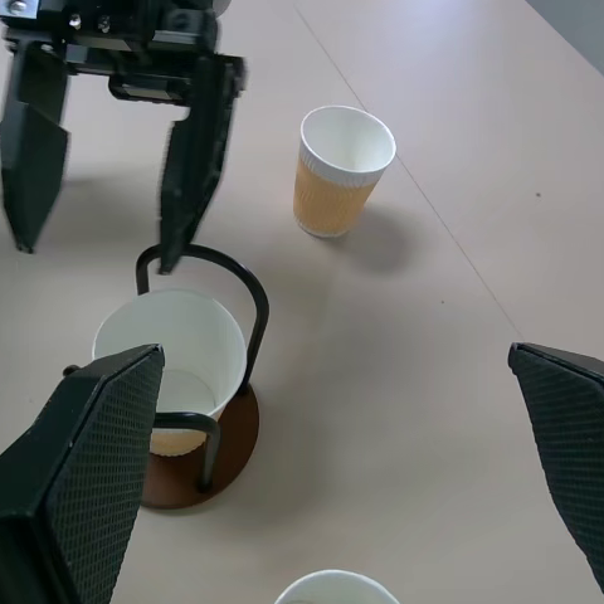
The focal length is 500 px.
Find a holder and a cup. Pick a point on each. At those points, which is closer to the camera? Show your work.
Holder: pixel (171, 490), depth ≈ 28.2 cm
Cup: pixel (347, 147), depth ≈ 38.8 cm
Compare the depths: 28.2 < 38.8
Closer to the camera: holder
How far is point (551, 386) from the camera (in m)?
0.088
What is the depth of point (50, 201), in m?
0.189
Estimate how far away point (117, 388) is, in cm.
7.8
